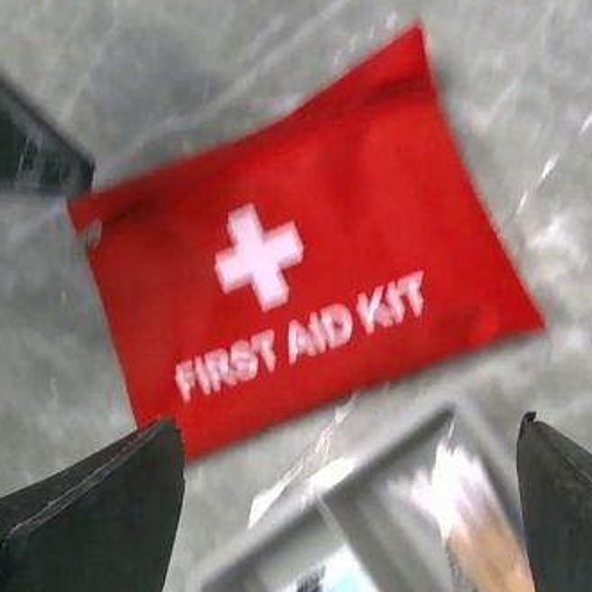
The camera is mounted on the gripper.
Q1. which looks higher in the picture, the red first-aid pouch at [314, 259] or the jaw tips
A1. The red first-aid pouch at [314, 259]

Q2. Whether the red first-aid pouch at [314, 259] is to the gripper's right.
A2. No

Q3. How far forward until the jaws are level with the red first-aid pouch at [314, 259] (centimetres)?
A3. 12.1 cm

